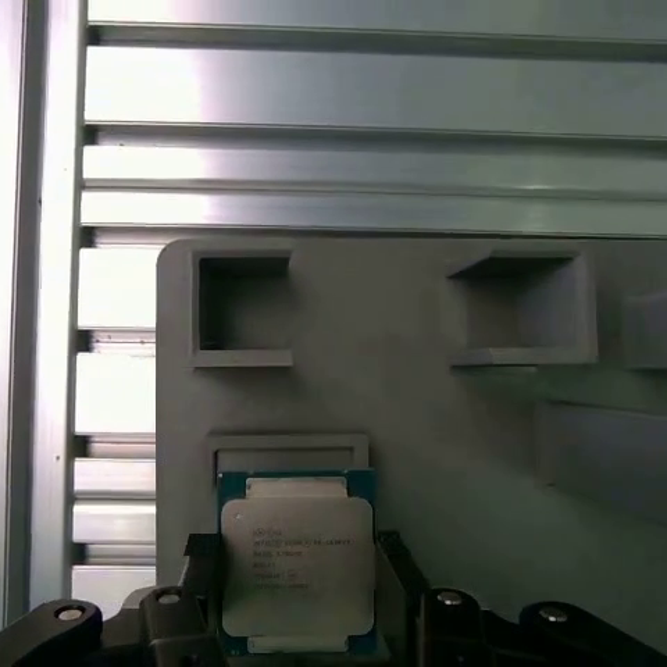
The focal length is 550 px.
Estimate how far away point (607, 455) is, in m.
0.17
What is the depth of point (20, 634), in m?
0.10
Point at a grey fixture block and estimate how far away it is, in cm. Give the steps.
Pixel: (524, 298)
Edge pixels: (462, 309), (594, 303)
Size in pixels = √((594 − 462)² + (309 − 303)²) = 132 px
Actual size ≈ 4.7 cm
Depth = focal length × actual size / size in pixels = 550 × 4.7 / 132 = 19.6 cm
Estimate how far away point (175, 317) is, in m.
0.20
